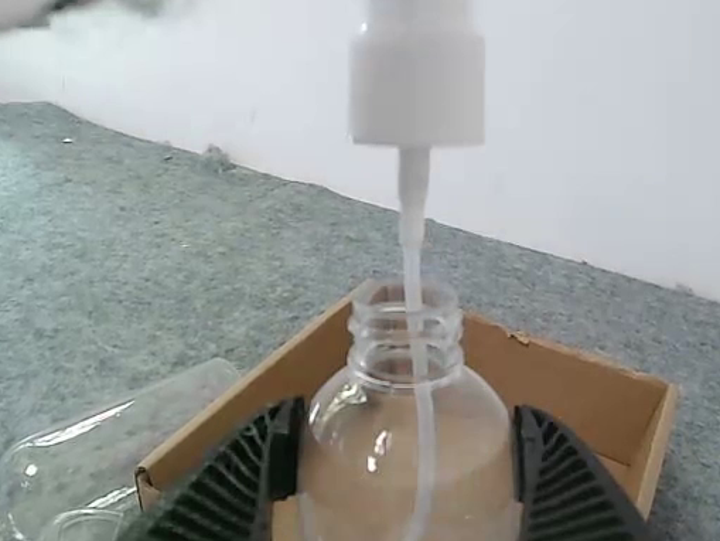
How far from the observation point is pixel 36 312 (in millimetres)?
386

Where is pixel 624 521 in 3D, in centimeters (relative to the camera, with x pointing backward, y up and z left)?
(-8.7, -3.5, -3.7)

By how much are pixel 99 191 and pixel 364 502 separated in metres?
0.486

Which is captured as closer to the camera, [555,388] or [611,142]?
[555,388]

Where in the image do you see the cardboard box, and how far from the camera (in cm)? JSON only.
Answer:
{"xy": [608, 398], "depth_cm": 28.6}

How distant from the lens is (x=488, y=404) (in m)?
0.121

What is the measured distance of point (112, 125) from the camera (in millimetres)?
666

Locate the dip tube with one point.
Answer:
(412,230)

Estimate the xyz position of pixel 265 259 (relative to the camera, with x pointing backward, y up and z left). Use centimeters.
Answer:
(-45.5, 0.7, 6.6)

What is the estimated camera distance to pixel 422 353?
11.8 centimetres

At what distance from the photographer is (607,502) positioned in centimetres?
9.1

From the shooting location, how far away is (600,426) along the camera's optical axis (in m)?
0.294

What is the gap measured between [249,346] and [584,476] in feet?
0.938

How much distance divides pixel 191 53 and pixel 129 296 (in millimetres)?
268

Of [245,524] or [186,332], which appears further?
[186,332]

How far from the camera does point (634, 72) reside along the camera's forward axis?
40.6cm

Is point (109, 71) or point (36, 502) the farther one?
point (109, 71)

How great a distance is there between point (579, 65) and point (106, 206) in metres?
0.366

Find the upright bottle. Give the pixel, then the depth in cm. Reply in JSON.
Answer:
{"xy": [403, 514], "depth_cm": 10.8}

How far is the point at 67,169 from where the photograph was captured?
574 millimetres
